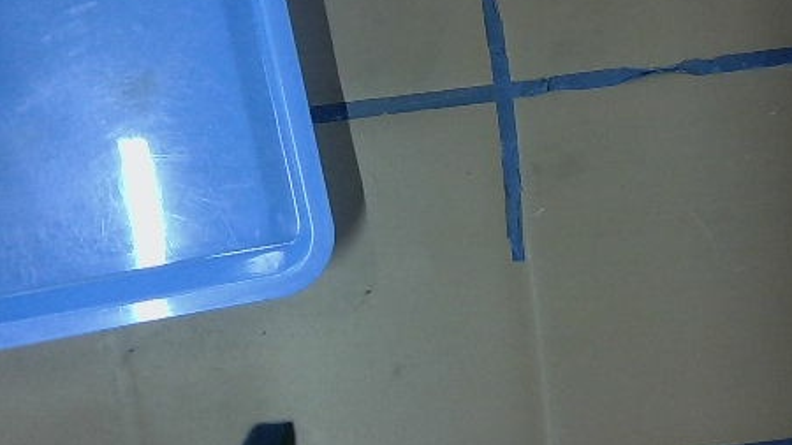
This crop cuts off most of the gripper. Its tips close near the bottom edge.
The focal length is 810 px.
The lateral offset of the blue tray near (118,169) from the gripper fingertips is 22.4 cm to the left.
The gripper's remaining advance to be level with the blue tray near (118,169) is 31.7 cm.
